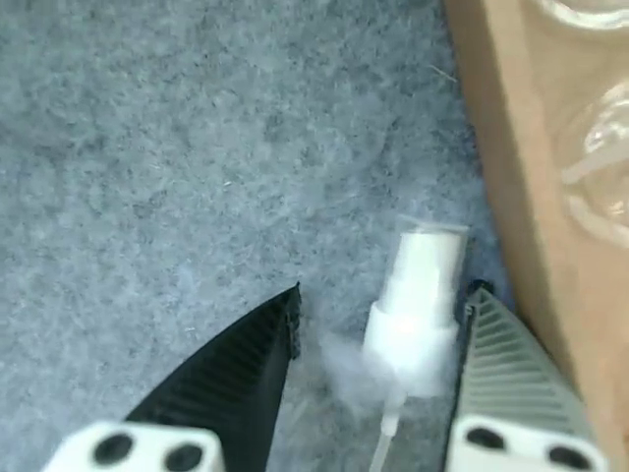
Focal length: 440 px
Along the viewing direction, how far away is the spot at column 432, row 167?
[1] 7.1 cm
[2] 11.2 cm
[2] 11.2 cm
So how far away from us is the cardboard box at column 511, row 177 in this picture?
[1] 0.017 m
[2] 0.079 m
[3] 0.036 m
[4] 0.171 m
[2] 0.079 m
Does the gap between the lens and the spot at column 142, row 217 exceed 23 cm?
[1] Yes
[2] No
[2] No
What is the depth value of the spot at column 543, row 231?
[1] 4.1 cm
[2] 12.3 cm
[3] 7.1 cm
[3] 7.1 cm
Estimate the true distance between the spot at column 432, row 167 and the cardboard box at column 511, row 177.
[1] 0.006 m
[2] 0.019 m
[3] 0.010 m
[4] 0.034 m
[4] 0.034 m
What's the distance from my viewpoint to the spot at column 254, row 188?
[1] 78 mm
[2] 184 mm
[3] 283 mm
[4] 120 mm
[4] 120 mm
